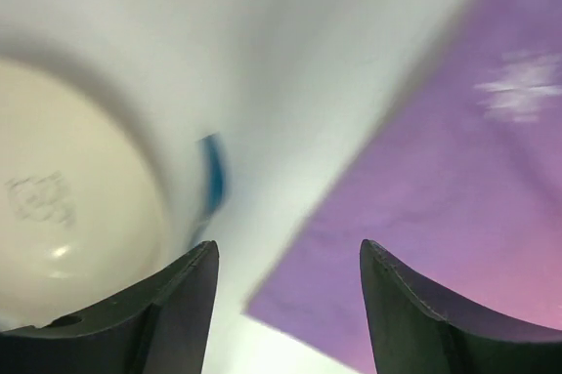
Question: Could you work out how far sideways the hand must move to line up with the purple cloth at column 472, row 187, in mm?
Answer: Around 119 mm to the right.

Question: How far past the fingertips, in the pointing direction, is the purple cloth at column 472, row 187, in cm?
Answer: That'd be 8.6 cm.

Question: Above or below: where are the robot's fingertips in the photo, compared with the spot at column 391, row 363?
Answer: The robot's fingertips appear above the spot at column 391, row 363 in the photo.

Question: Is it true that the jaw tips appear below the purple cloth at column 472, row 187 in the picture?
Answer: Yes.

